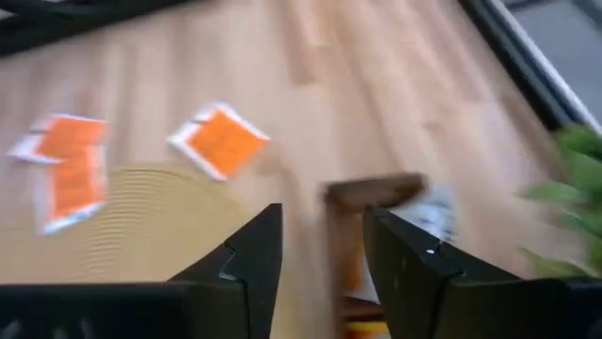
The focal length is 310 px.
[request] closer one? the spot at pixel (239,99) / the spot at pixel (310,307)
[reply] the spot at pixel (310,307)
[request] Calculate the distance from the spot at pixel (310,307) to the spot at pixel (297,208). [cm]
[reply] 8.3 cm
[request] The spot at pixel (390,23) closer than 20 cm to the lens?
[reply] no
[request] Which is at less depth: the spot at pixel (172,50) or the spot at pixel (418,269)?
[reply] the spot at pixel (418,269)
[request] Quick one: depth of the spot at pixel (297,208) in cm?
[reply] 27.8 cm
